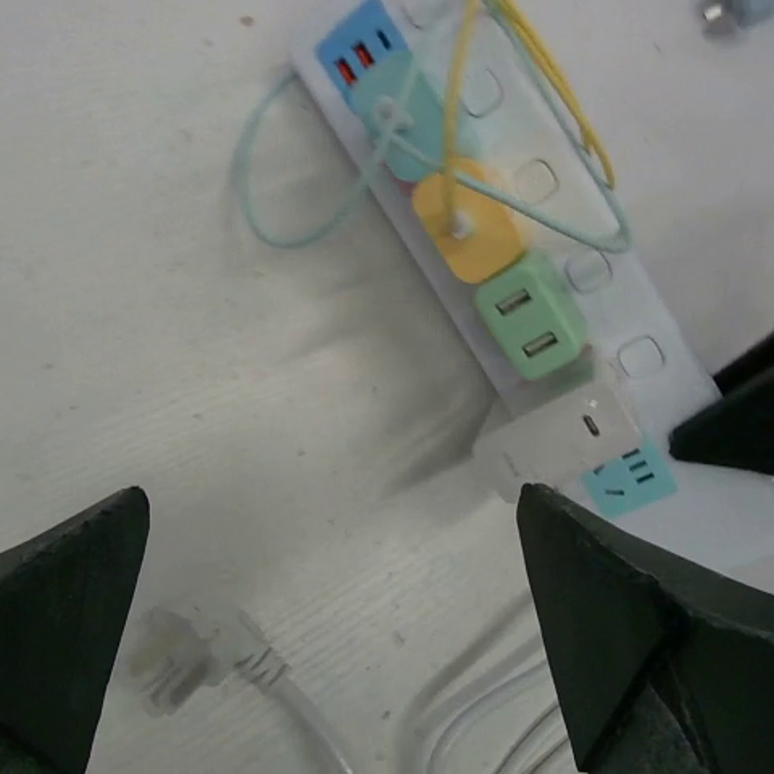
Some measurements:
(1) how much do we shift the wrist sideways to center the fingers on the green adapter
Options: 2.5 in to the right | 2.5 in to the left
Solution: 2.5 in to the right
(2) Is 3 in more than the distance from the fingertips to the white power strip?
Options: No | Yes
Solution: No
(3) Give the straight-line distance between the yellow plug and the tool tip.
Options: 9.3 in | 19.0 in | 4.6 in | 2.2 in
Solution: 4.6 in
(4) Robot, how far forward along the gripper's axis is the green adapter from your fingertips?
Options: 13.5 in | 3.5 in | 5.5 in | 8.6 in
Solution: 3.5 in
